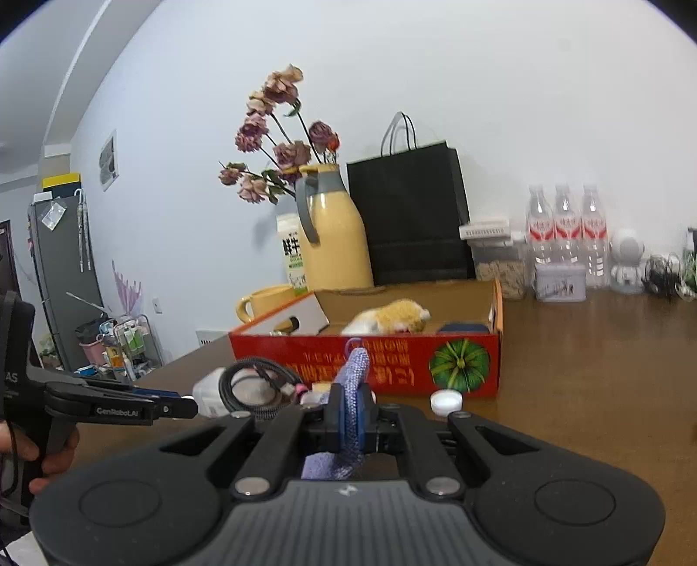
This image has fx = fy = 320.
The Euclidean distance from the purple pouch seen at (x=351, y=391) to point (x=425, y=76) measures 79.7 centimeters.
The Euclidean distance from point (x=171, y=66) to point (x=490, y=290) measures 163.8 centimeters.
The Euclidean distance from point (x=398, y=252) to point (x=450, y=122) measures 34.2 centimeters.
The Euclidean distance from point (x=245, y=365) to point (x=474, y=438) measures 28.7 centimeters.
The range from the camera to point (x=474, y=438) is 7.5 centimeters.
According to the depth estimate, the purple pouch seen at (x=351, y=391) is 11.8 centimeters from the camera.
